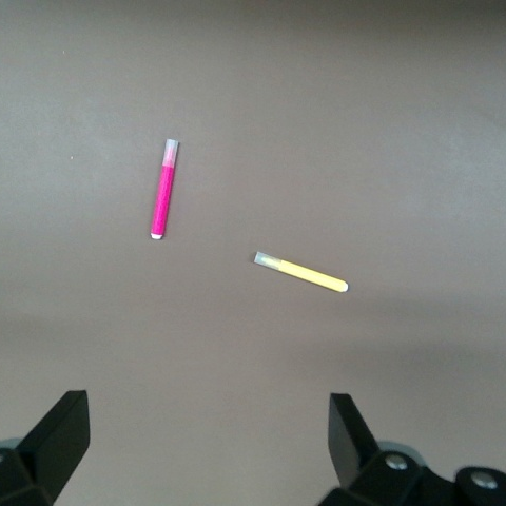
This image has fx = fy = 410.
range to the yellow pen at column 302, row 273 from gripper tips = 16.1 in
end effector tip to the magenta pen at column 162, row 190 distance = 16.6 in
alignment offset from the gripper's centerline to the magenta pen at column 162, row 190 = left by 3.5 in, up by 4.0 in
